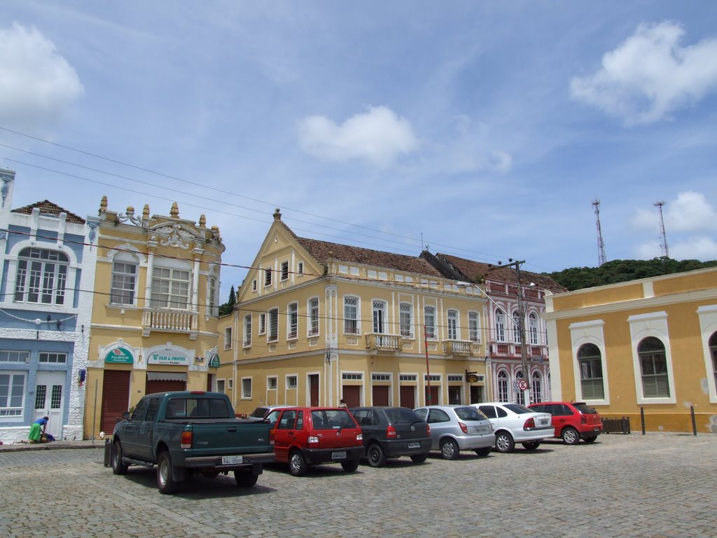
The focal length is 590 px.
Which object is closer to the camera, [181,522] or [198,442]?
[181,522]

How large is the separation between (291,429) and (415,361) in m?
21.3

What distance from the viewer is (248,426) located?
446 inches

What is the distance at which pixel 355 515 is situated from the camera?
9117 millimetres

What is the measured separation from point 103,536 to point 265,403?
29.8 m

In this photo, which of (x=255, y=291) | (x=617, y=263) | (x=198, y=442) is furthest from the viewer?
(x=617, y=263)

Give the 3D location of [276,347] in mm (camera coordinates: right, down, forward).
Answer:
(-5050, 4834, 36312)

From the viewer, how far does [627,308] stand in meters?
27.7

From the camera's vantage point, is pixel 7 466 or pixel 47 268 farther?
pixel 47 268

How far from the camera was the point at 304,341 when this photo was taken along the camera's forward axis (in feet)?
111

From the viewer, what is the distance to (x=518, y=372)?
4088cm

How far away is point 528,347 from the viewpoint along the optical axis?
136ft

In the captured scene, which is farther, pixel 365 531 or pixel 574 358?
pixel 574 358

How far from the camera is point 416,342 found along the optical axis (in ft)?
116

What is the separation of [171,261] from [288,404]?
1255 cm

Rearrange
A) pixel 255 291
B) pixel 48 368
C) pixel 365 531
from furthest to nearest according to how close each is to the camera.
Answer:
pixel 255 291
pixel 48 368
pixel 365 531

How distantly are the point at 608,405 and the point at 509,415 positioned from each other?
11.3 meters

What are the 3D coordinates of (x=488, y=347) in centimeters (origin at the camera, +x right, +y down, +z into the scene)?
(864, 519, 3900)

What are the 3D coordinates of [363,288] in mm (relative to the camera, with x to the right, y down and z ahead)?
(260, 1142, 33562)

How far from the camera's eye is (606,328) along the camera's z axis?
28547mm

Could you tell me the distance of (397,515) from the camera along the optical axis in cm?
912

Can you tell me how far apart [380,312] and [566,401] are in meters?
11.1

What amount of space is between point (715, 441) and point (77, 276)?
81.5ft
